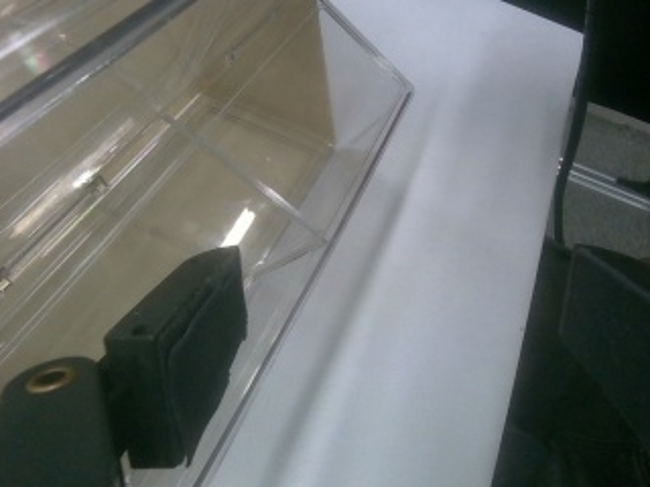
[request] Please tell me the depth of the surface at x=202, y=374 as seen from the camera.
[reply] 3.2 in.
[request] Which of the surface at x=94, y=47 and the surface at x=303, y=386 is at the greater distance from the camera?
[reply] The surface at x=303, y=386.
[request] I need to know: is the surface at x=453, y=185 over 7 in from the camera? Reply YES or NO.
[reply] YES.
[request] Estimate how far from the lens the surface at x=224, y=341 is.
[reply] 3.5 in.
[request] Is it the surface at x=90, y=183 or the surface at x=206, y=181 that's farther from the camera?
[reply] The surface at x=206, y=181.
[request] Measure the straight-line distance from the surface at x=94, y=47 to the surface at x=90, y=183.
[reply] 3.8 in.
